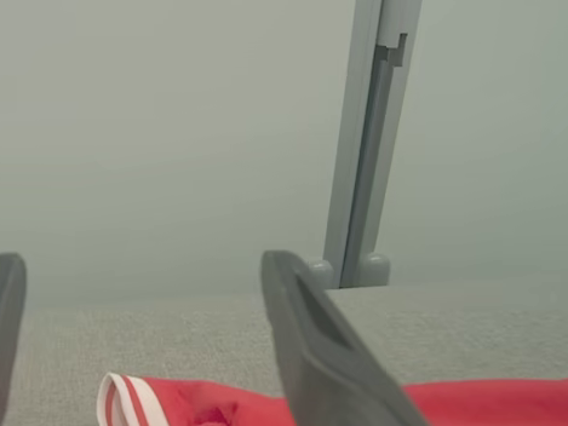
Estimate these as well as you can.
(1) The point at (165,337) and the grey post at (378,32): which is further from the camera?
Solution: The grey post at (378,32).
(2) Which is closest to the camera between the point at (321,374) and the point at (330,243)?
Solution: The point at (321,374).
(3) From where the camera is, is the point at (252,36) the more distant one compared to the point at (314,225)? Reply YES or NO.
Solution: NO.
(4) how far away is the point at (500,212) from the camera in this shot
A rough figure will do.
Solution: 822 millimetres.
(5) Less than 120 millimetres between the lens and the point at (82,389)? Reply YES or NO.
Solution: NO.
